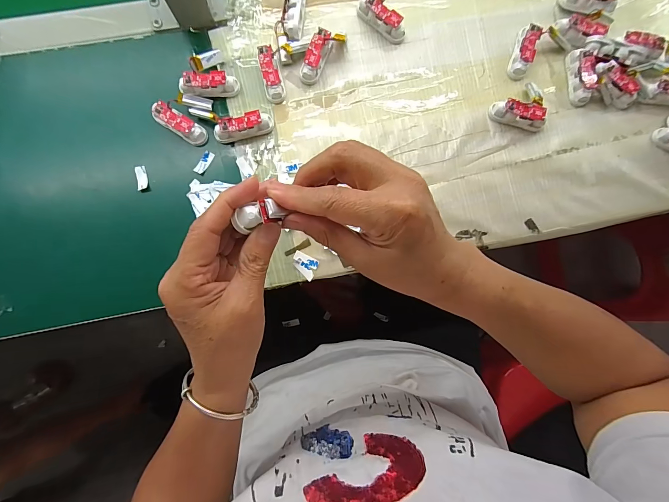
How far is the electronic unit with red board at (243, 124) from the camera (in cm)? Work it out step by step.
Endpoints: (213, 133), (273, 119)
Real size ≈ 6.5 cm
Size in the image = √((273 − 213)² + (133 − 119)²) = 62 px
Focal length ≈ 320 px
Depth = focal length × real size ÷ size in the image = 320 × 6.5 ÷ 62 = 33.5 cm
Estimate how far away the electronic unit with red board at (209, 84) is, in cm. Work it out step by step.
Endpoints: (178, 84), (240, 84)
Real size ≈ 6.6 cm
Size in the image = 240 − 178 = 62 px
Depth = focal length × real size ÷ size in the image = 320 × 6.6 ÷ 62 = 34.1 cm
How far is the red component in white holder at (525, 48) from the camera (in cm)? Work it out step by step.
Endpoints: (534, 23), (514, 80)
Real size ≈ 6.8 cm
Size in the image = √((534 − 514)² + (80 − 23)²) = 60 px
Depth = focal length × real size ÷ size in the image = 320 × 6.8 ÷ 60 = 36.3 cm
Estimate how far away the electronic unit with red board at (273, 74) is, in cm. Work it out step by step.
Endpoints: (264, 45), (277, 104)
Real size ≈ 6.6 cm
Size in the image = √((277 − 264)² + (104 − 45)²) = 60 px
Depth = focal length × real size ÷ size in the image = 320 × 6.6 ÷ 60 = 35.2 cm
